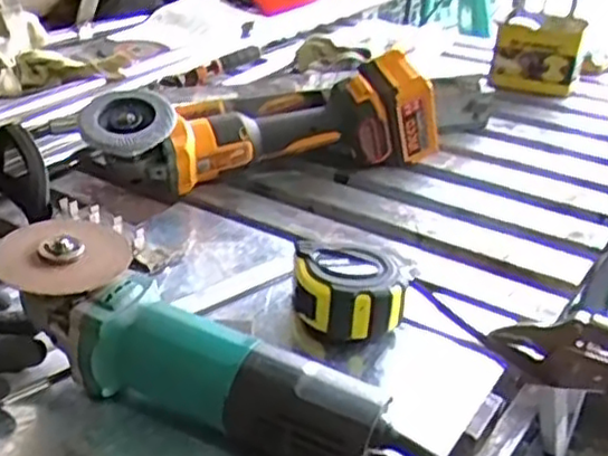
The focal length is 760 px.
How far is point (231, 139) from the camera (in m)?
0.755
